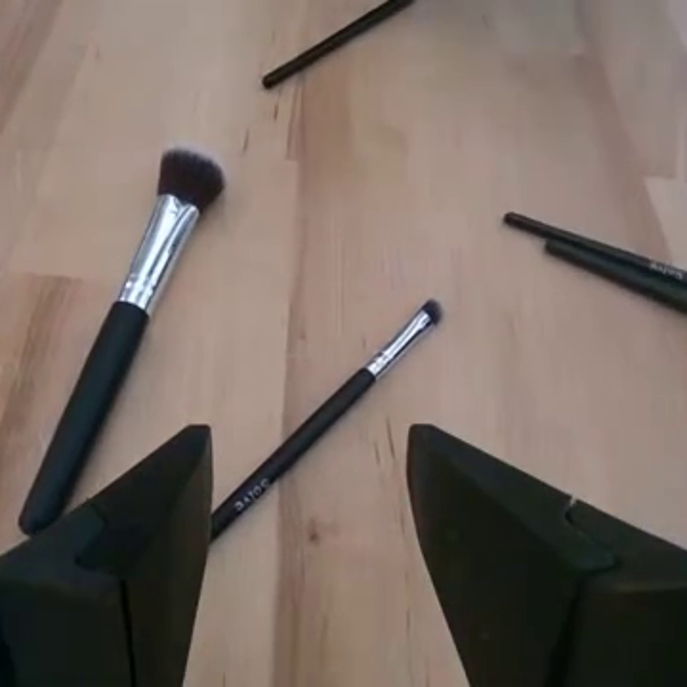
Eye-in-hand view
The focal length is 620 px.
[request] How big is the gap between the gripper tips and the thin dark-handled makeup brush located at (189, 180) (cm)? Leave out the unit.
[reply] 13.3
[request] Q: in the tool frame, how should the end effector translate to align with the silver ferrule located at (172, 220) (cm)? Leave out the unit. Use signs: + is right and up.
[reply] -3.8, 2.6
[request] Does aligning the hand with the thin brush handle located at (113, 350) involve moving right?
[reply] no
[request] Along the gripper's axis, how far is the thin brush handle located at (113, 350) ahead of the jaws (cm)? Leave out the unit.
[reply] 6.9
[request] Along the approach axis only, how far from the fingertips to the silver ferrule located at (172, 220) (cm)? Leave out the unit.
[reply] 11.1
